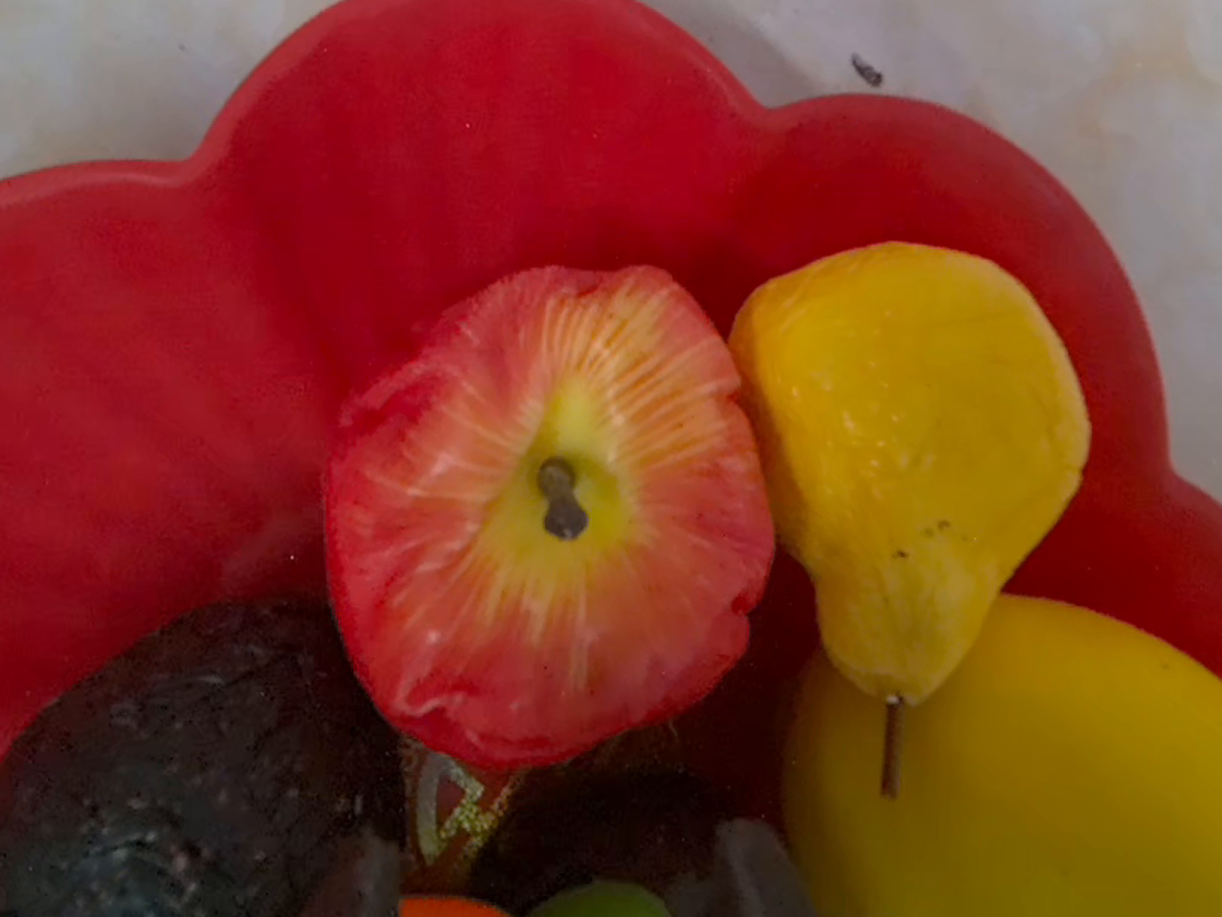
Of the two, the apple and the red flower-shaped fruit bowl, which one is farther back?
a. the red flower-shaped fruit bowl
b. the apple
a
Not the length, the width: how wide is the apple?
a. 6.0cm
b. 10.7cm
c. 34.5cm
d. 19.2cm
a
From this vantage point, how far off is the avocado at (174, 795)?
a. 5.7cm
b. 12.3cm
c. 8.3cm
b
